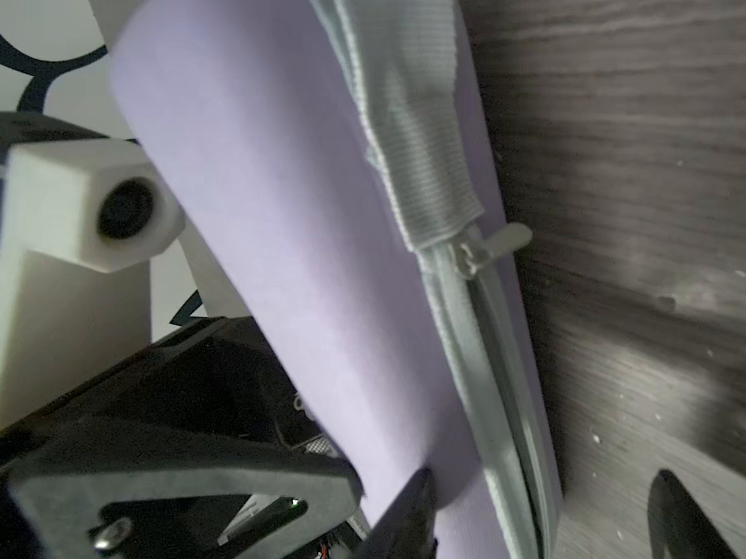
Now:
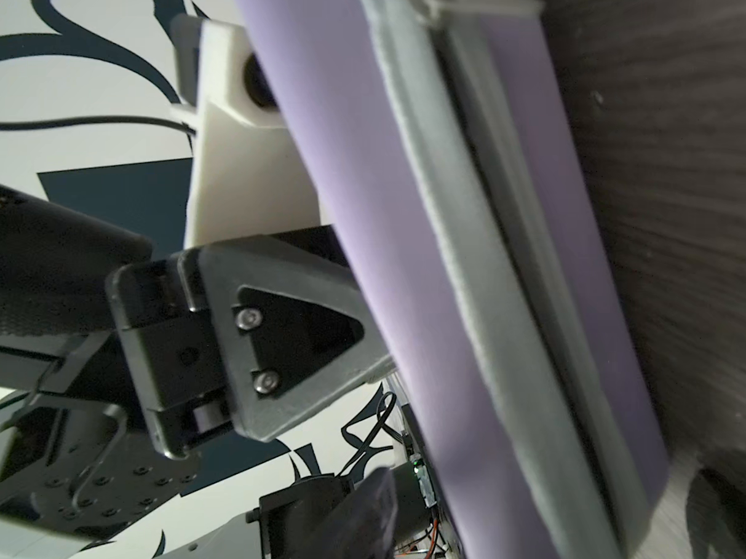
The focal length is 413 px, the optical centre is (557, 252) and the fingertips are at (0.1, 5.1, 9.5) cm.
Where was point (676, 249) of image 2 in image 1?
[570, 279]
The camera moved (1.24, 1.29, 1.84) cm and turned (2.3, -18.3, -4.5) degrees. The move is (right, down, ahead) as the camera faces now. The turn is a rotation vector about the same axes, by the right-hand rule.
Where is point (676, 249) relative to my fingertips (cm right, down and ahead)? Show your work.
Same point in image 1: (570, 279)
Lens distortion: small
Without the rotation = (570, 279) rotated by (-2.3, 18.3, 4.5) degrees = (705, 305)
Parallax in y = 305 - 249 = 56 px
Pixels from centre = 305 - 252 = 53 px
Depth = (focal length × move down - pixels from centre × move ahead) / parallax = (413 × 1.29 - 53 × 1.84) / 56 = (532.77 - 97.52) / 56 = 435.25 / 56 = 7.8 cm
Right of the camera = (x - centre x) × depth / focal length = (676 - 557) × 7.8 / 413 = 2.2 cm
Down from the camera = (y - centre y) × depth / focal length = (249 - 252) × 7.8 / 413 = -0.1 cm
Offset = (right, down, depth) - fingertips = (2.2, -0.1, 7.8) - (0.1, 5.1, 9.5) = (2.1, -5.2, -1.7) cm
Between the fingers? no
